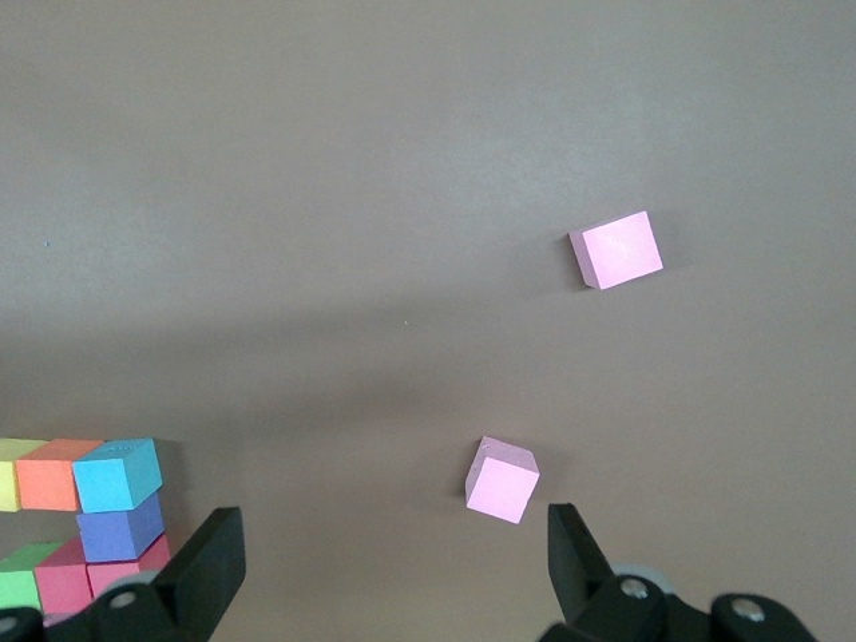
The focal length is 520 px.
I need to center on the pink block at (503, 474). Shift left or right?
right

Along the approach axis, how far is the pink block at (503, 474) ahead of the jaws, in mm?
357

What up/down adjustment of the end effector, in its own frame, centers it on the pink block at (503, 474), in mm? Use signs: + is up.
-139

